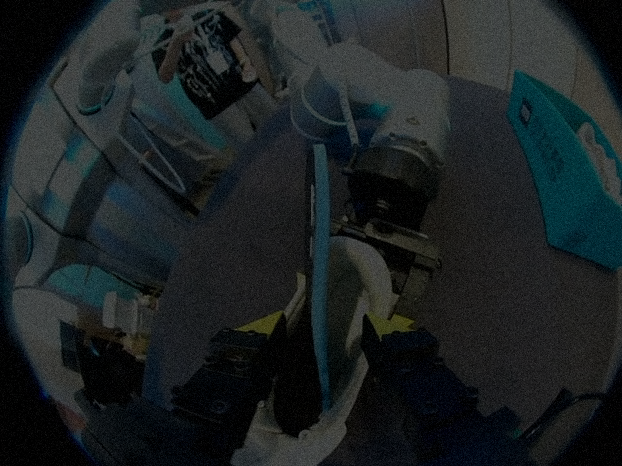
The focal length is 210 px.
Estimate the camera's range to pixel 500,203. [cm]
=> 21.5
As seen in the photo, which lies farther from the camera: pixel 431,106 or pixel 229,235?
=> pixel 229,235
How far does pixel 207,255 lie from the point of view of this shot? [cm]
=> 32.3
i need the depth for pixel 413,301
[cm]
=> 16.9
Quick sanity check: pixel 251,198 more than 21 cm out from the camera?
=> yes
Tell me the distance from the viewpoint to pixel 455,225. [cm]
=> 22.6
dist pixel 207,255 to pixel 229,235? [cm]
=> 5.6
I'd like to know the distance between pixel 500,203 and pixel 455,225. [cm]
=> 9.5
